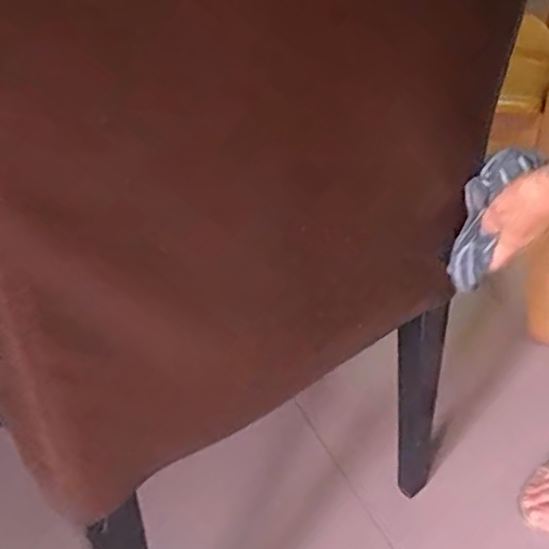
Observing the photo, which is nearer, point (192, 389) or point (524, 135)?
point (192, 389)

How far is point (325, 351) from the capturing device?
544mm

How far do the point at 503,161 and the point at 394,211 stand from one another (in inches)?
4.33

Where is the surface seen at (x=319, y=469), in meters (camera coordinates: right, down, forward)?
(0.063, 0.245, 0.878)

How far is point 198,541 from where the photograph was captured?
0.80 meters

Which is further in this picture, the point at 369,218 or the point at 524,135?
the point at 524,135

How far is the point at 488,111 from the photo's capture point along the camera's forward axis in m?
0.50

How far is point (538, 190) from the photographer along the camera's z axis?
465 millimetres

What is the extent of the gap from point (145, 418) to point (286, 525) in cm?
44.5

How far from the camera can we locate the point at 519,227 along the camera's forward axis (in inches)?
19.91

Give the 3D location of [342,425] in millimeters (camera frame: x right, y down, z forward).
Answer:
(96, 200, 913)

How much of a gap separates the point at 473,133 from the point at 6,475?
2.392 feet

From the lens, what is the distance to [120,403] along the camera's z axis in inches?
16.85

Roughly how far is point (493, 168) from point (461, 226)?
0.06 metres

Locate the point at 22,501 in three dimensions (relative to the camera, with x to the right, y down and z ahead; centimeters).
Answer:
(-30.4, 27.8, 92.8)

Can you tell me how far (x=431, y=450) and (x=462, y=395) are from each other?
0.12 meters

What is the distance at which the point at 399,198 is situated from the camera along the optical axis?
1.656ft

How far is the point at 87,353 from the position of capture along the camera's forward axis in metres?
0.39

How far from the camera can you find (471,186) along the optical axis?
53.9 cm

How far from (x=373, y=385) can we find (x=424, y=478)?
15.0 cm
